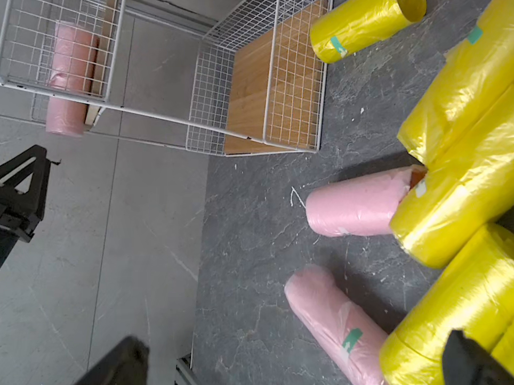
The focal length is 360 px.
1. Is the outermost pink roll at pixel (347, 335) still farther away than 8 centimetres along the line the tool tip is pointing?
yes
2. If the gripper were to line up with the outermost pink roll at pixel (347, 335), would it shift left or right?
right
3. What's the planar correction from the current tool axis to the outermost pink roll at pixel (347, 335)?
right: 3.7 centimetres; down: 18.8 centimetres
